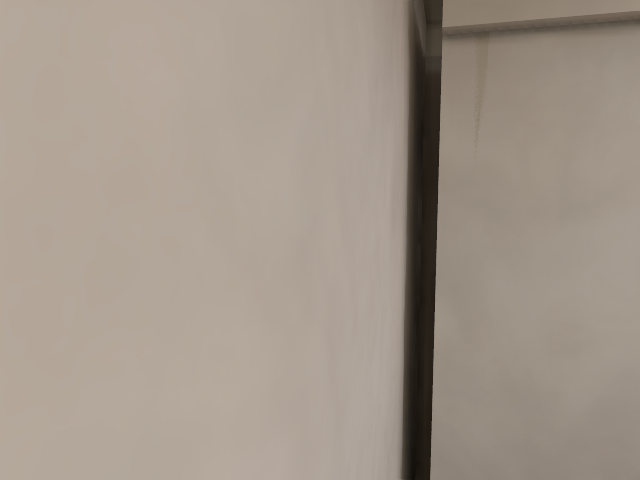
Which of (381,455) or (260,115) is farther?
(381,455)

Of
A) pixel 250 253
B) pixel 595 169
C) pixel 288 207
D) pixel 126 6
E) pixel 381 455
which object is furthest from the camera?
pixel 595 169

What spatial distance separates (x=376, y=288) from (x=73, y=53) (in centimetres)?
78.1

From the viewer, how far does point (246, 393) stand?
0.31 m

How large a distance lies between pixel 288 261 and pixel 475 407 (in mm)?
1322

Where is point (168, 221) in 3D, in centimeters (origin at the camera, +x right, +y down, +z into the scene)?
(-7.0, -0.9, 21.8)

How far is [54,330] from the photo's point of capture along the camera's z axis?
15.5 cm

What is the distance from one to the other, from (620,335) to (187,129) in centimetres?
150.1

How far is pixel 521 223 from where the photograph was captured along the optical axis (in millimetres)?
1393

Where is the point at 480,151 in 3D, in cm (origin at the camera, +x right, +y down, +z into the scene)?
(47.9, -26.4, 140.1)

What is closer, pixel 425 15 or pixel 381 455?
pixel 381 455

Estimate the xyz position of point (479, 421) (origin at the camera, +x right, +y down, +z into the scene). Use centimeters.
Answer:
(50.6, 57.6, 149.1)

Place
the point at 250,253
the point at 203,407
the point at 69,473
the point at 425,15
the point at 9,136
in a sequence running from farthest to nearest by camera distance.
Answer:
the point at 425,15, the point at 250,253, the point at 203,407, the point at 69,473, the point at 9,136

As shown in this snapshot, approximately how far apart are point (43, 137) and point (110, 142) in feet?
0.10

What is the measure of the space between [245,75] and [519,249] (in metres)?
1.29

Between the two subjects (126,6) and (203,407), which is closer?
(126,6)

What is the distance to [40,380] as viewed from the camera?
15.1cm

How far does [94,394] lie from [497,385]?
149.2 cm

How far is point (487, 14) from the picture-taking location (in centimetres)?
129.1

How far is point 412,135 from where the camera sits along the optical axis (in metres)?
1.70

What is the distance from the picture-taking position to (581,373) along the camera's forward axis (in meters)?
1.40

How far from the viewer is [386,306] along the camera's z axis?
3.506 ft

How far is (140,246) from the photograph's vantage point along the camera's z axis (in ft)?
0.65
